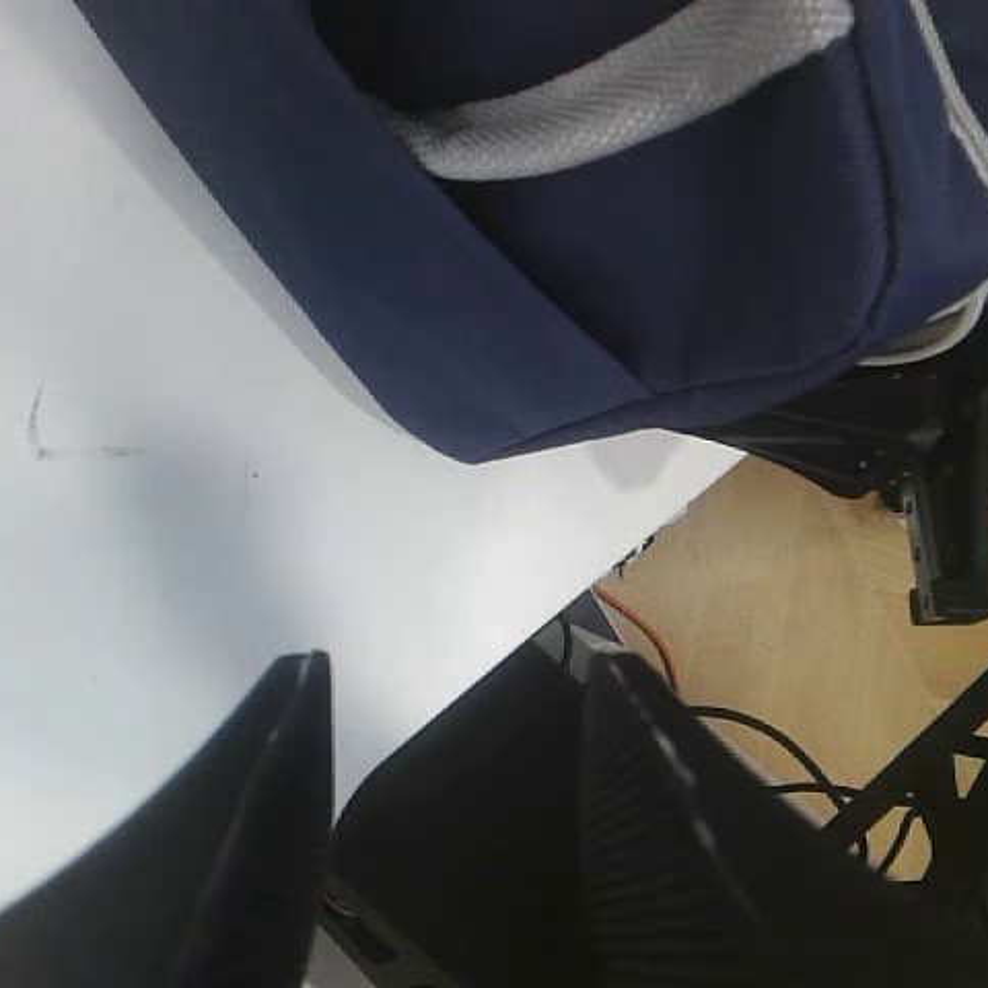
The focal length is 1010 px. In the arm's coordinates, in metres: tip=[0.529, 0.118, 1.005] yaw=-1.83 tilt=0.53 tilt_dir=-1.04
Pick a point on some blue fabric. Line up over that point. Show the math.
Blue fabric: at (678, 283)
Going straight down, the gripper lands at: (191, 568)
Error right in the picture: about 0.072 m
Error up in the picture: about 0.072 m
Picture right, in the arm's axes = (cos(yaw), sin(yaw)) = (cos(-1.83), sin(-1.83)) = (-0.256, -0.967)
Picture up, in the arm's axes = (-sin(yaw), cos(yaw)) = (0.967, -0.256)
Move = error right * picture right + error up * picture up = 0.072 * (-0.256, -0.967) + 0.072 * (0.967, -0.256) = (0.051, -0.088) m
Target = tip + move = (0.529, 0.118) + (0.051, -0.088) = (0.580, 0.030) m
Distance to move = sqrt(0.051^2 + (-0.088)^2) = 0.102 m
Already lined up (within 0.02 m)? 0.102 >= 0.02, so no
